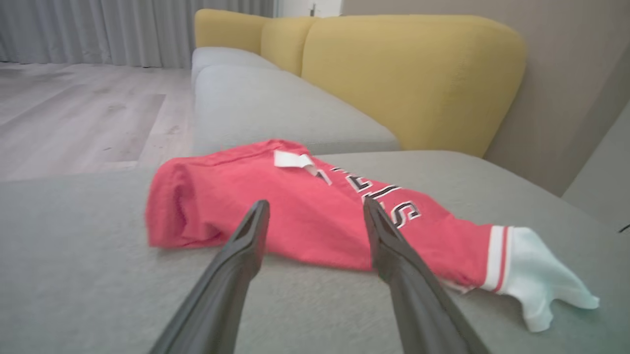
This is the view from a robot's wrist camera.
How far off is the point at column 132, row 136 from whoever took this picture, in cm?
about 121.7 cm
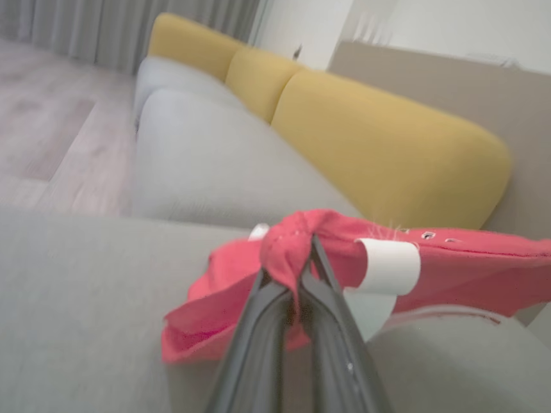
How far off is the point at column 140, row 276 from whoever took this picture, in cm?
about 32.8 cm
